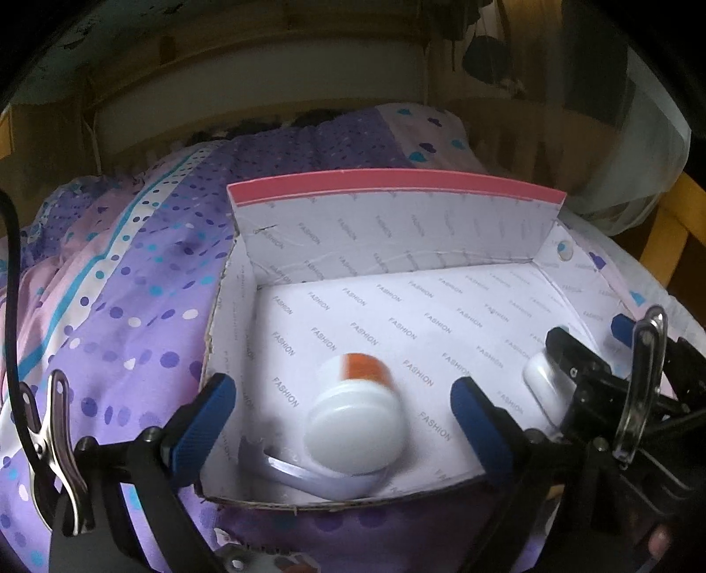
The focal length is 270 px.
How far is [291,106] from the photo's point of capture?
1028 millimetres

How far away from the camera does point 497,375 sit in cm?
15.1

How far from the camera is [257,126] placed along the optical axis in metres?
1.017

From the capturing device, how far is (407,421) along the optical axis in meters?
0.136

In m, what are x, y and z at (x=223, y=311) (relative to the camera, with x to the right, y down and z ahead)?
(-0.065, 0.006, 0.140)

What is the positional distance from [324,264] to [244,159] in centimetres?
49.9

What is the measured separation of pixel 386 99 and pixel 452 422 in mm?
1371

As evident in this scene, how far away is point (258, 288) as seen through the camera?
0.215 metres

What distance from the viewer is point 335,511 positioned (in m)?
0.095

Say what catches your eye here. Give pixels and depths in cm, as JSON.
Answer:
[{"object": "orange label", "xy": [368, 370], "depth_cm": 12.5}]

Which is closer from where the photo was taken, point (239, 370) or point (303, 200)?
point (239, 370)

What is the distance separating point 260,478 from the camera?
0.114 m

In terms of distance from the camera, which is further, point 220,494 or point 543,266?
point 543,266

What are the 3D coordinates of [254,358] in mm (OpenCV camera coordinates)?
(-57, 38, 170)

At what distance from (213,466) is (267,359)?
0.086 meters

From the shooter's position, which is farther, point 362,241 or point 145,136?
point 145,136

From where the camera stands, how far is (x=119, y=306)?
0.167m

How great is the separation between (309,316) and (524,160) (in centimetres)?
76.0
